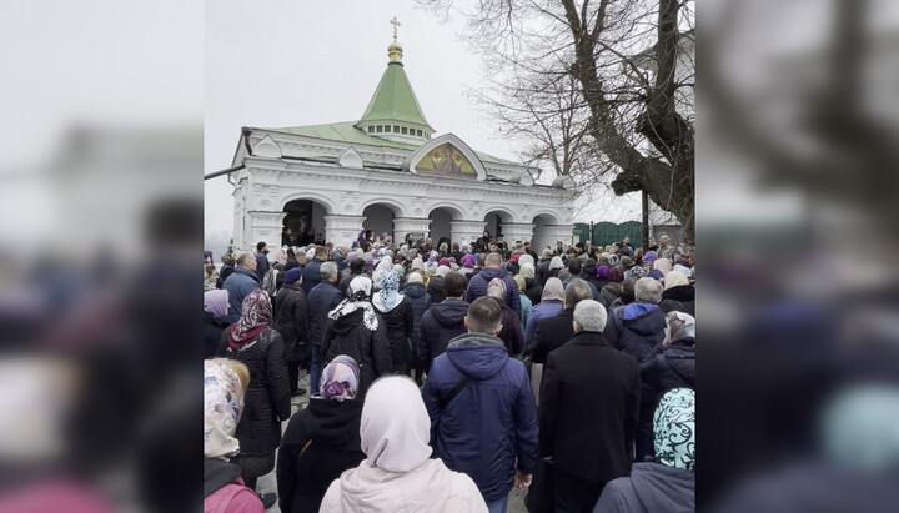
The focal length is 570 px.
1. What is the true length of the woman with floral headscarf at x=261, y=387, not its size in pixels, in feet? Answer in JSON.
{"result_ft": 4.4}
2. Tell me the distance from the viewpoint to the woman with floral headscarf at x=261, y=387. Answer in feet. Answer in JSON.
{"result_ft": 11.9}
